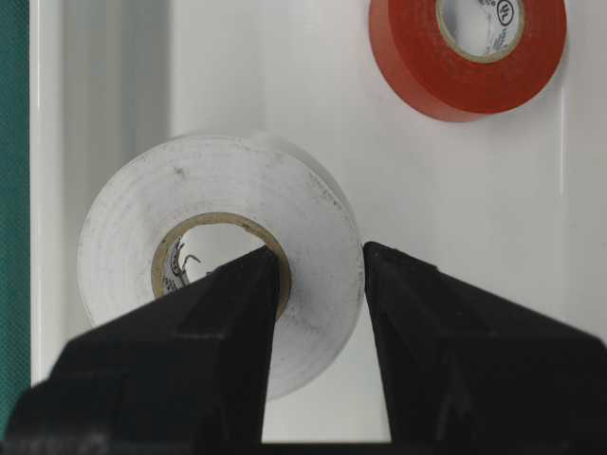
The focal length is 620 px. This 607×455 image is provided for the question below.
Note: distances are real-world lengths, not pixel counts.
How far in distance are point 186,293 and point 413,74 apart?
135 mm

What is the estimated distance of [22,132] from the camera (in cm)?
21.4

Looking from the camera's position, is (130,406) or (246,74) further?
(246,74)

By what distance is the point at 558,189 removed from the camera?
0.250 metres

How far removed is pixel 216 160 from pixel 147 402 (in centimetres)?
7.3

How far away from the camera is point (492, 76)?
0.218 metres

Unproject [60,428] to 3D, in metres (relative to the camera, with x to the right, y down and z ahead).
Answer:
(-0.030, 0.024, 0.076)

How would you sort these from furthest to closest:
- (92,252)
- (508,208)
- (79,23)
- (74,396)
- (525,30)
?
(508,208), (525,30), (79,23), (92,252), (74,396)

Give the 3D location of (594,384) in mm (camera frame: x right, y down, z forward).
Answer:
(37, 19, 77)

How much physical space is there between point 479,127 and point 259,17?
9.4 centimetres

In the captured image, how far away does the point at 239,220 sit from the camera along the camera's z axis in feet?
0.474

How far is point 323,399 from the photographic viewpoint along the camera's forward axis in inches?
9.50

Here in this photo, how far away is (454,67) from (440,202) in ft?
0.179

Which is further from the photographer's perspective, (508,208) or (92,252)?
(508,208)

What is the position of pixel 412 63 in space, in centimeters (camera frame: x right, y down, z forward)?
(3.8, -5.9, 21.1)

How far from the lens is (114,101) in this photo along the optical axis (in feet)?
0.682

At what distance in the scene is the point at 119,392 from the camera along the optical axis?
79 millimetres

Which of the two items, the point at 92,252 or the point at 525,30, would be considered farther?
the point at 525,30

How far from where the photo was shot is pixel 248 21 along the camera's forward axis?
224 mm

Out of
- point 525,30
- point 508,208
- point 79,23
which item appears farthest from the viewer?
point 508,208

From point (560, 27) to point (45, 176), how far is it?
7.21 inches

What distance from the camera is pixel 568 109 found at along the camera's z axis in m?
0.246

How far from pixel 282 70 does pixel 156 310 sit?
14.8 cm
